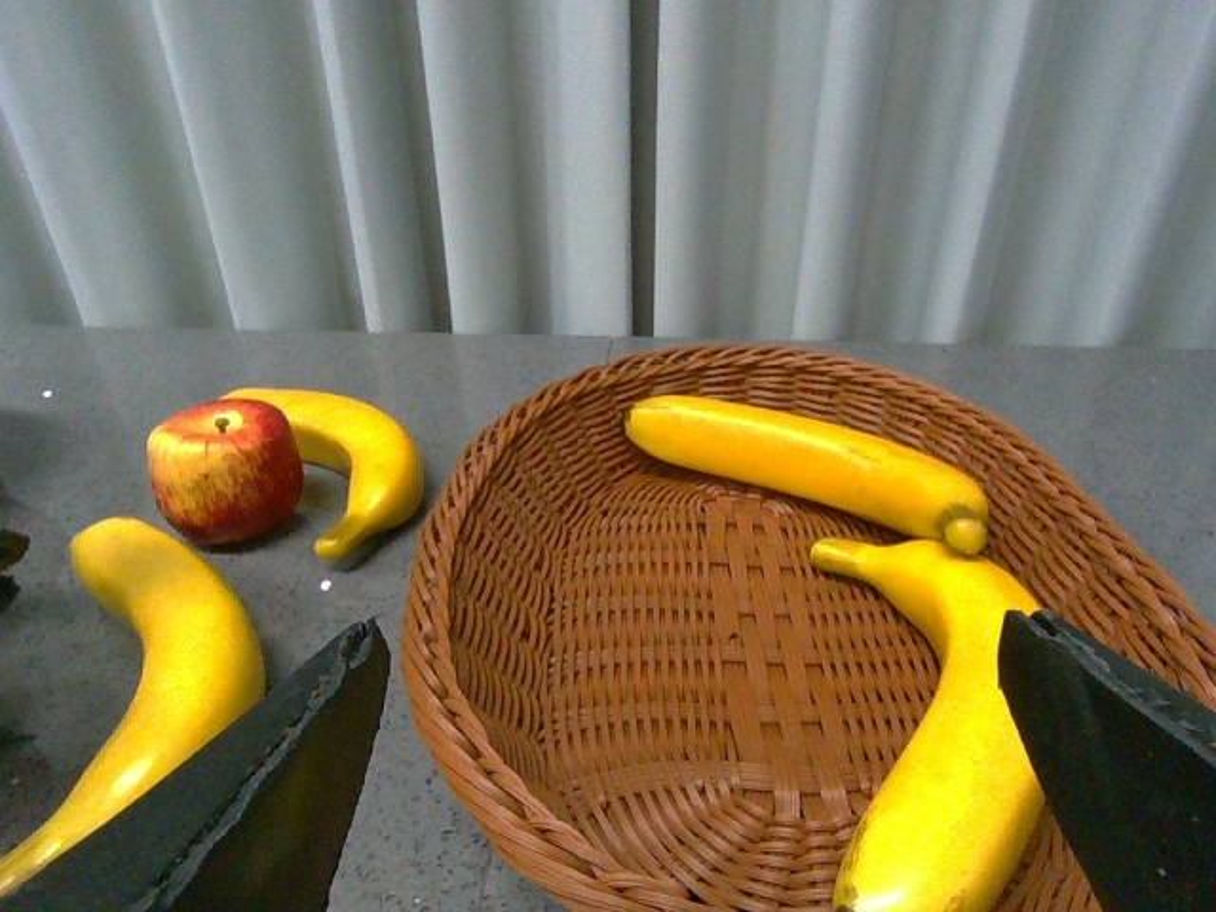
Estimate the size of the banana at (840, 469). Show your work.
Actual size ≈ 17.7 cm
Edges: (634, 406), (987, 515)
Size in pixels = √((987 − 634)² + (515 − 406)²) = 369 px
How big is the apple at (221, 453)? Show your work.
Actual size ≈ 7.2 cm
Edges: (208, 401), (243, 539)
Size in pixels = √((243 − 208)² + (539 − 401)²) = 142 px
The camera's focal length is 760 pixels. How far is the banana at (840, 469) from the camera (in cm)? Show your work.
Depth = focal length × actual size ÷ size in pixels = 760 × 17.7 ÷ 369 = 36.5 cm
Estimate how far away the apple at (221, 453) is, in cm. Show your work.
Depth = focal length × actual size ÷ size in pixels = 760 × 7.2 ÷ 142 = 38.5 cm
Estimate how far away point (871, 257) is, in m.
0.632
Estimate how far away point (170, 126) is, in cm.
62.1
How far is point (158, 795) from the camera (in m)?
0.068
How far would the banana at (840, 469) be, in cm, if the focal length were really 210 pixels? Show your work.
Depth = focal length × actual size ÷ size in pixels = 210 × 17.7 ÷ 369 = 10.1 cm
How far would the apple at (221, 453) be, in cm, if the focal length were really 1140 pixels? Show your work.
Depth = focal length × actual size ÷ size in pixels = 1140 × 7.2 ÷ 142 = 57.8 cm
